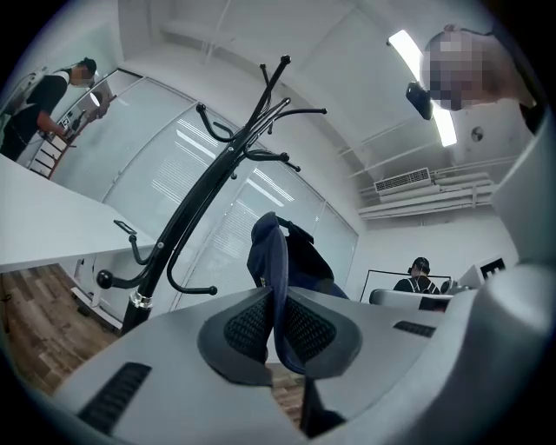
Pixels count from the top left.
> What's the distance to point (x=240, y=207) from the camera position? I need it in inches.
49.9 inches
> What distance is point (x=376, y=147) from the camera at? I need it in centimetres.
162.7 centimetres
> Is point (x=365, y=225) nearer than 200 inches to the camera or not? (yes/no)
yes
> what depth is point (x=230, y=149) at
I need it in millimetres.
252 millimetres
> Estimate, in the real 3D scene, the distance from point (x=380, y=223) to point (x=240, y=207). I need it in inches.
104.8 inches
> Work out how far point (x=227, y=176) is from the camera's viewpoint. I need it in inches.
10.2 inches
